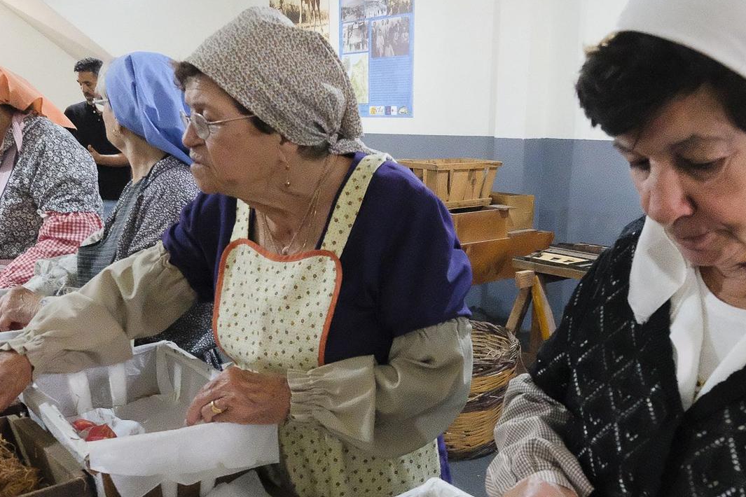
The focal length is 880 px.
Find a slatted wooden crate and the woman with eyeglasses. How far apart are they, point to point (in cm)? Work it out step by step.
Slatted wooden crate: at (457, 178), depth ≈ 311.1 cm
Woman with eyeglasses: at (279, 280), depth ≈ 143.4 cm
Offset in the image plane ≈ 51.5 cm
Depth offset = 311.1 − 143.4 = 167.7 cm
Total distance = √(offset in the image plane² + depth offset²) = √(51.5² + 167.7²) = 175.4 cm
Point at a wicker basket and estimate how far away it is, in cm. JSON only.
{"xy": [483, 392], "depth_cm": 278.5}
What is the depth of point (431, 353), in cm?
137.6
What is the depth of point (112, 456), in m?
1.22
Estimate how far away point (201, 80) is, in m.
1.36
